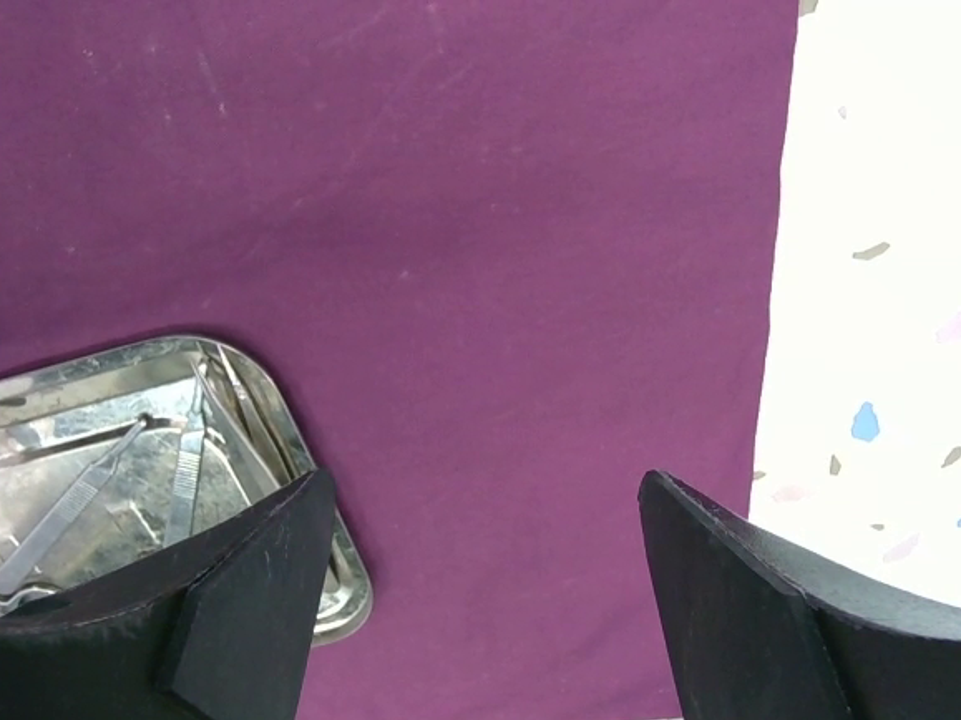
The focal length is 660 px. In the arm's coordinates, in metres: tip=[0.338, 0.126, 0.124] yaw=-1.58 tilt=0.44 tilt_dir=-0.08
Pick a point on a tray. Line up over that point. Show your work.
Tray: pixel (27, 432)
Where the gripper would land: (480, 333)
Error right in the image: about -0.183 m
Error up in the image: about -0.039 m
Image right, in the arm's axes = (cos(yaw), sin(yaw)) = (cos(-1.58), sin(-1.58)) = (-0.009, -1.000)
Image up, in the arm's axes = (-sin(yaw), cos(yaw)) = (1.000, -0.009)
Move = error right * image right + error up * image up = -0.183 * (-0.009, -1.000) + (-0.039) * (1.000, -0.009) = (-0.037, 0.183) m
New position = tip + move = (0.338, 0.126) + (-0.037, 0.183) = (0.301, 0.309) m
Distance to move = sqrt((-0.037)^2 + 0.183^2) = 0.187 m
Lined up before moving (within 0.02 m)? 0.187 >= 0.02, so no
